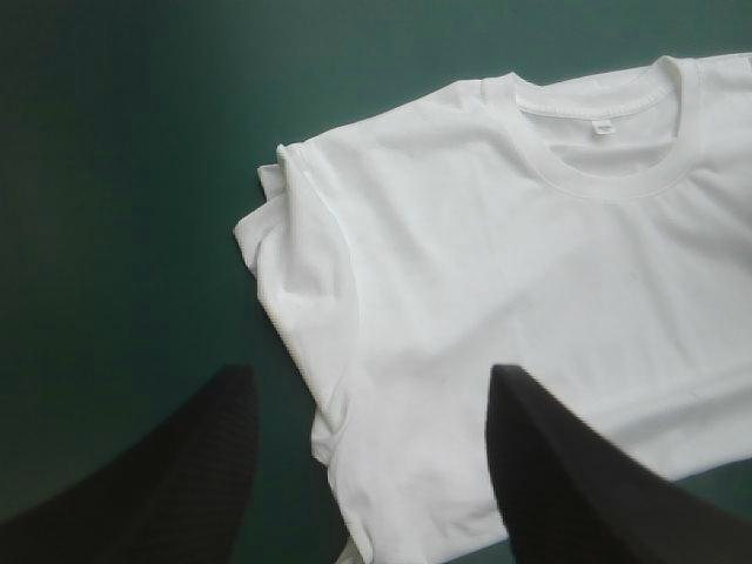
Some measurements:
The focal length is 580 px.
Report fingertip-to-T-shirt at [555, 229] range. (Unit: inches) Just the number. 14.3
